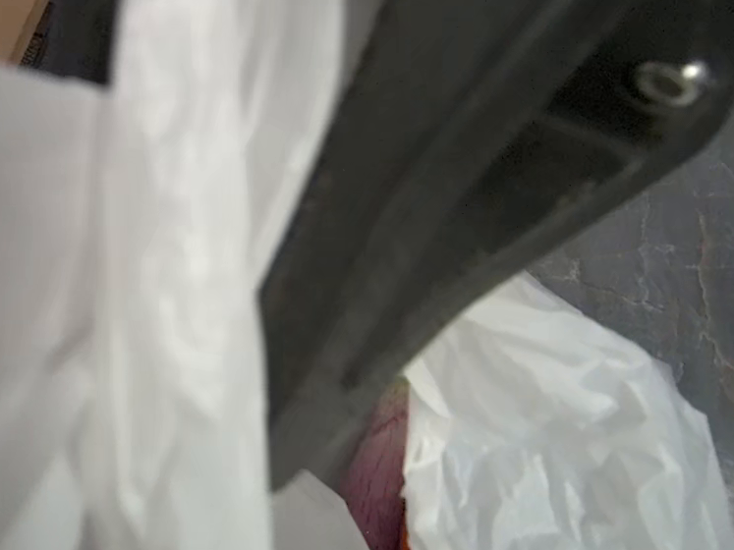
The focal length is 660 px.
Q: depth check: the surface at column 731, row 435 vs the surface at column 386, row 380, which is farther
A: the surface at column 731, row 435
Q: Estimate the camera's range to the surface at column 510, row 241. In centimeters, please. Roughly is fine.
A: 8 centimetres
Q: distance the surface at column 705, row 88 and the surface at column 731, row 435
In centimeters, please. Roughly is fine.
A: 35 centimetres
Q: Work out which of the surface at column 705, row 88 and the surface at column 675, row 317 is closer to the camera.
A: the surface at column 705, row 88
